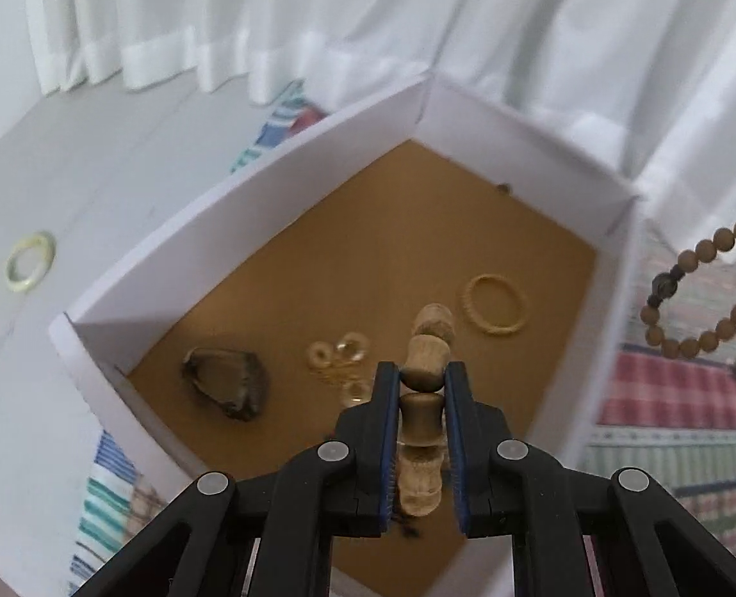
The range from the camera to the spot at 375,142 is 16.8 in.
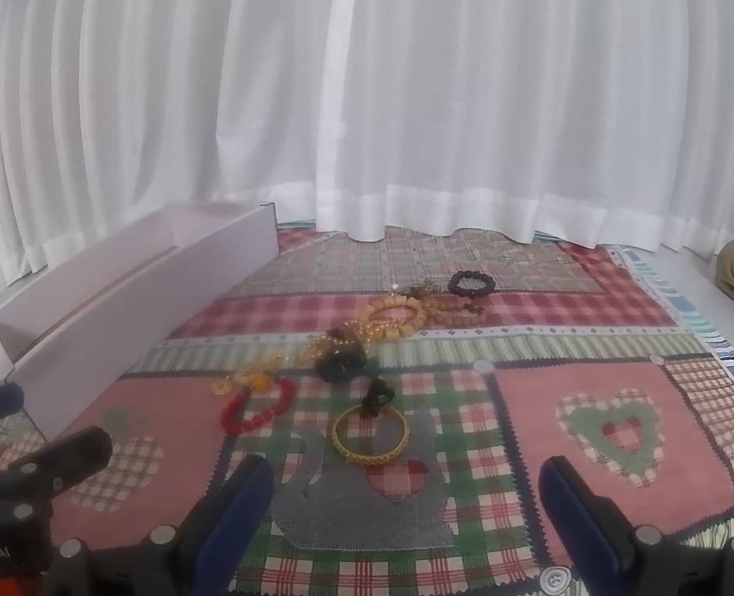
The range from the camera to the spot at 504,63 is 22.4 in.
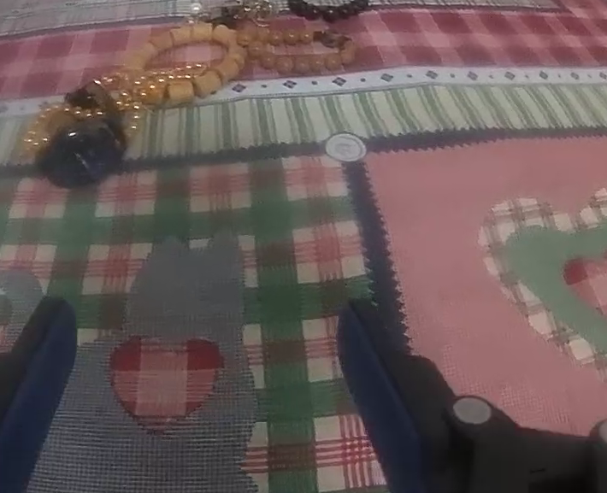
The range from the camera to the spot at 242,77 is 13.2 in.
